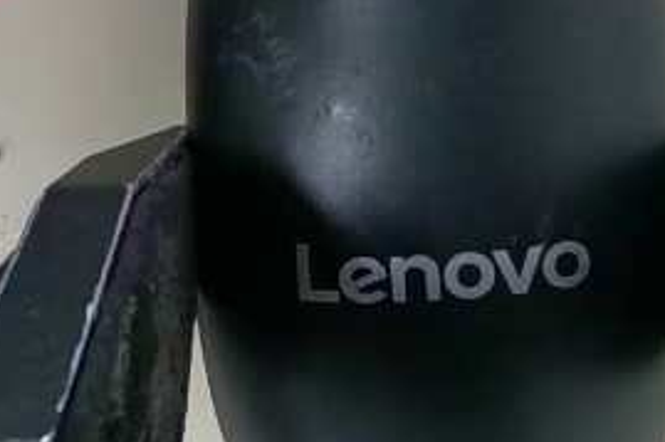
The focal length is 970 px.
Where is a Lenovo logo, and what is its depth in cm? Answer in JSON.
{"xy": [367, 280], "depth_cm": 8.5}
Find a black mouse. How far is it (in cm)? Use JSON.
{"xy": [443, 82], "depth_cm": 8.7}
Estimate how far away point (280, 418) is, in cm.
9.0
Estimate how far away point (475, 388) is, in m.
0.09
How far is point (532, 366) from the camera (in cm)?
8.5
